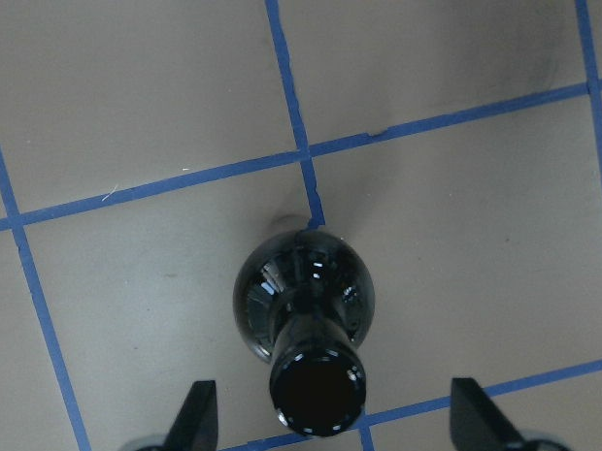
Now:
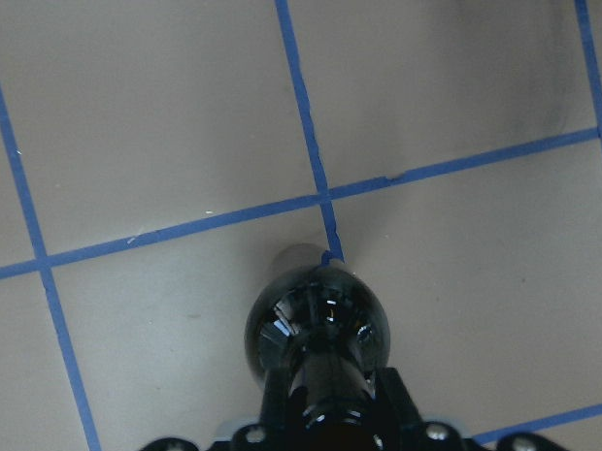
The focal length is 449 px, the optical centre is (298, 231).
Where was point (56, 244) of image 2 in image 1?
[29, 202]
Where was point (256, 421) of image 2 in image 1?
on the gripper
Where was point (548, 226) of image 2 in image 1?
[533, 185]
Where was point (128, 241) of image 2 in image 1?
[102, 198]
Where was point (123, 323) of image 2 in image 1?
[99, 283]
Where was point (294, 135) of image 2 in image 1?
[273, 89]
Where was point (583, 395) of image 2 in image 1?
[565, 357]
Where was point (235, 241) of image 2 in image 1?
[212, 199]
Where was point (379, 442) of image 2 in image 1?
moved
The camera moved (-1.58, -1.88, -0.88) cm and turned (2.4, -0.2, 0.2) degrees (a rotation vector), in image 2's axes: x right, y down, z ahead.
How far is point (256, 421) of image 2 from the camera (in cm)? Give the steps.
In image 1: it moves with the camera, so can't triangulate
Estimated depth ≈ 12.1 cm
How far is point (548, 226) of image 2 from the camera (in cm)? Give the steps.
In image 1: (533, 185)
Lens distortion: small
Corrected for the turn = (533, 185) rotated by (-2.4, 0.2, -0.2) degrees = (534, 203)
Disparity in y = 203 − 226 = -23 px
Pixels from centre = 203 − 231 = -28 px
Depth = (focal length × move down − pixels from centre × move ahead) ÷ disparity = (449 × (-1.88) − (-28) × (-0.88)) ÷ (-23) = (-844.12 − 24.64) ÷ (-23) = -868.76 ÷ (-23) = 37.8 cm
